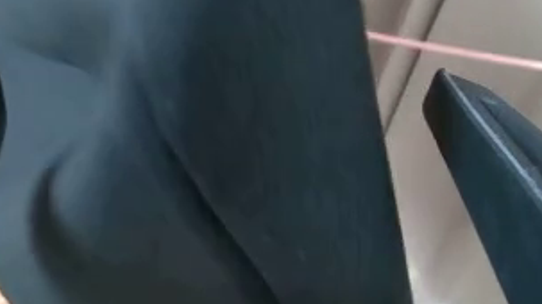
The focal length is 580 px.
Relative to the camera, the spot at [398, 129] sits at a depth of 98.0 centimeters.
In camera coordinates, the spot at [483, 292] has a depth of 98.0 centimeters.
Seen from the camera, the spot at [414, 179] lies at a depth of 101.3 centimeters.
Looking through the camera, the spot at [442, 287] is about 104.0 centimeters away.
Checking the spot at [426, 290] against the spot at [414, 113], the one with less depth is the spot at [414, 113].
